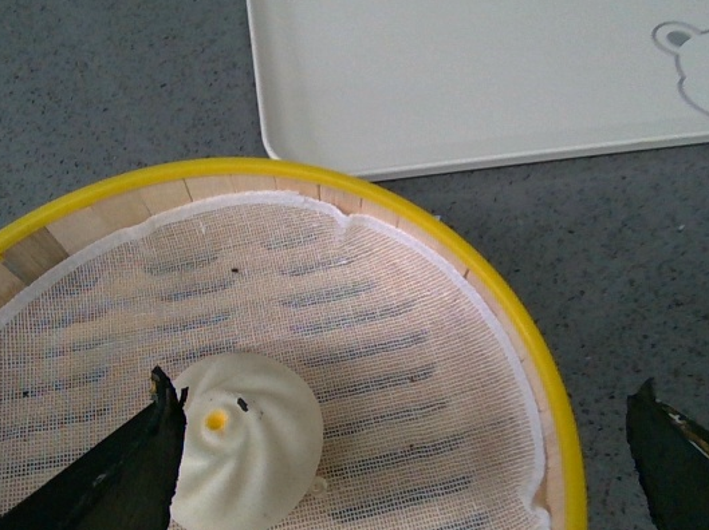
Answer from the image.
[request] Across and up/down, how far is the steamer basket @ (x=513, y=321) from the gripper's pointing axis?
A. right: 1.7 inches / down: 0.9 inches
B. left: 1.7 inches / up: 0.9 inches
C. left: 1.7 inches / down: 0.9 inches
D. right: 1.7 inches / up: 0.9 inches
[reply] A. right: 1.7 inches / down: 0.9 inches
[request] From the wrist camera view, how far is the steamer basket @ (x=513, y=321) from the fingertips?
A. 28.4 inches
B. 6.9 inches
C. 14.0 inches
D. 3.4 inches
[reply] D. 3.4 inches
